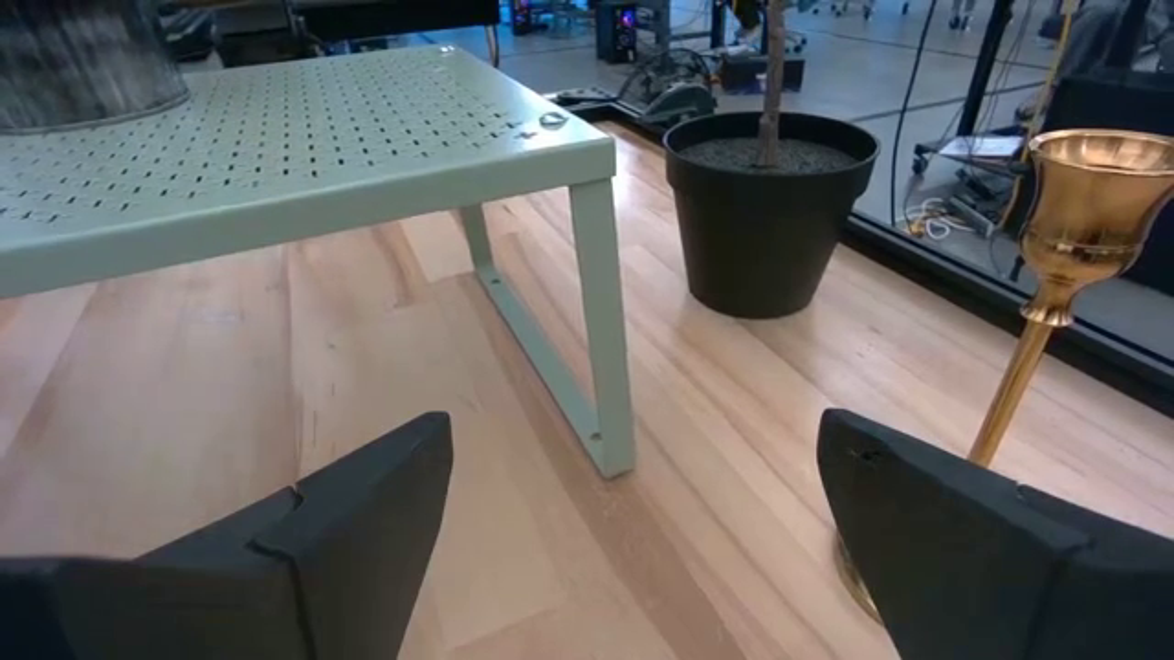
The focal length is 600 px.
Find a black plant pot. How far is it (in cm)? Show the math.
Pixel: (760, 219)
Endpoints: (677, 215), (848, 215)
Size in the image = 848 - 677 = 171 px
True size ≈ 9.3 cm
Depth = focal length · true size / size in the image = 600 · 9.3 / 171 = 32.6 cm
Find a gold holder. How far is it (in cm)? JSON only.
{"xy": [1103, 167], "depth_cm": 12.6}
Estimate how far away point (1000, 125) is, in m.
3.111
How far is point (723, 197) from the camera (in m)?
0.313
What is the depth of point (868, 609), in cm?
20.8
